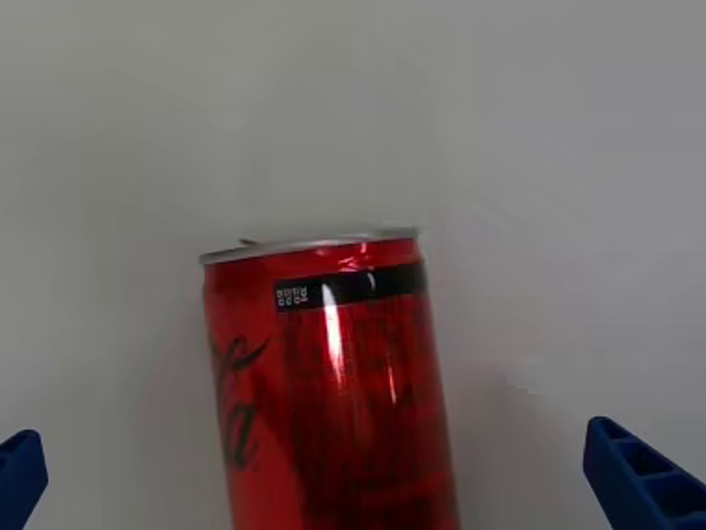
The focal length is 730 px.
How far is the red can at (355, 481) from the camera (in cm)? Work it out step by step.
Actual size ≈ 4.9 cm
Opposite edges: (230, 498), (453, 469)
Size in pixels = √((453 − 230)² + (498 − 469)²) = 225 px
Distance from the camera = focal length × actual size / size in pixels = 730 × 4.9 / 225 = 15.9 cm
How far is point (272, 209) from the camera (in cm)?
20.1
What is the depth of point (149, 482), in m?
0.205
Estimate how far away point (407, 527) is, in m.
0.149
